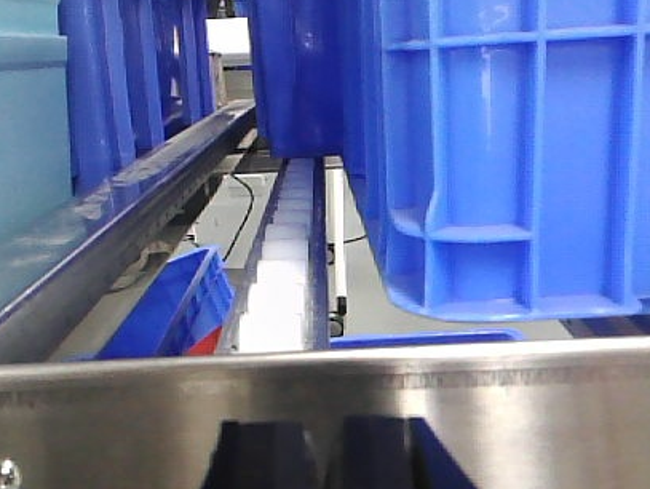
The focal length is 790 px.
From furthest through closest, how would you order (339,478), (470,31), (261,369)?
(470,31)
(261,369)
(339,478)

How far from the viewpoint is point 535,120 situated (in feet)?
0.76

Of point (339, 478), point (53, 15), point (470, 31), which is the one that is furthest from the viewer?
point (53, 15)

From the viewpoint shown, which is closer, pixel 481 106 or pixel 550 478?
pixel 550 478

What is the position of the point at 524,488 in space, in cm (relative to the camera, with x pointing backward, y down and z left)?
(-19.3, 5.9, -4.9)

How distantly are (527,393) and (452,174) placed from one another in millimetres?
74

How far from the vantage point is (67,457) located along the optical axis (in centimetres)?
18.8

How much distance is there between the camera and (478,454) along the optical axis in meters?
0.19

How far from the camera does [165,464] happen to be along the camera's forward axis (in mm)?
193

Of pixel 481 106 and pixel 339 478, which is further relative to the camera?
pixel 481 106

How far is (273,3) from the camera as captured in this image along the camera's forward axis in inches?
24.94

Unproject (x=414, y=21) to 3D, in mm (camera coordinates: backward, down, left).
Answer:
(-240, -67, -27)

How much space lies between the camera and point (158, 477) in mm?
193

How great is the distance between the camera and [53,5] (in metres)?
0.46

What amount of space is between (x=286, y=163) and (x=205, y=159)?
0.267ft

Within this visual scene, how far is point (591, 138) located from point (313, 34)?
0.43 meters

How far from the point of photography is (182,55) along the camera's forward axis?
768 mm

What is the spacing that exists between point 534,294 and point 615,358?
0.06m

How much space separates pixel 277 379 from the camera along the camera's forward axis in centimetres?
19.0

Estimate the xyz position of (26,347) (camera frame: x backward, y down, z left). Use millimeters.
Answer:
(-277, 36, 105)

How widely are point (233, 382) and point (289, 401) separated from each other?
1.4 centimetres

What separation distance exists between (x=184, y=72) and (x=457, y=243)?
23.18 inches

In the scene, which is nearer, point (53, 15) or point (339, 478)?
point (339, 478)
